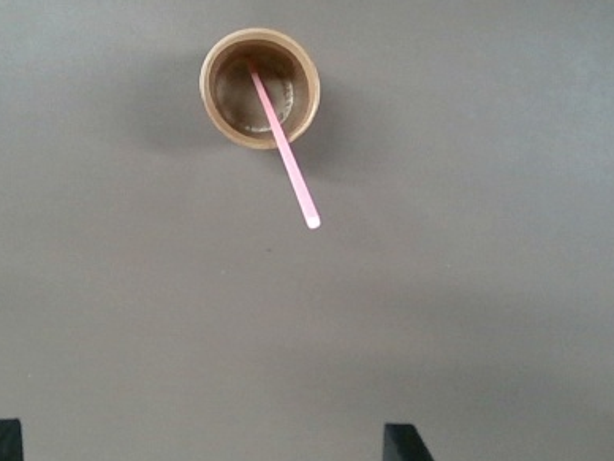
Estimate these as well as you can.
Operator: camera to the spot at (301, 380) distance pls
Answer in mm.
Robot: 587 mm
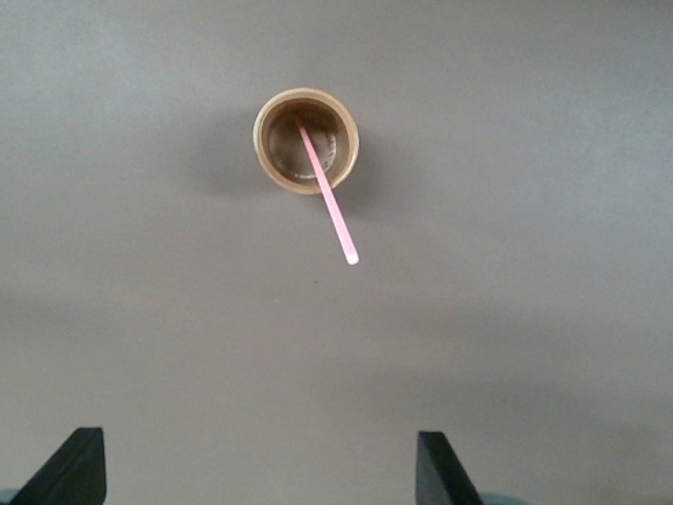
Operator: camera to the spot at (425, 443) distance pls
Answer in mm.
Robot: 145 mm
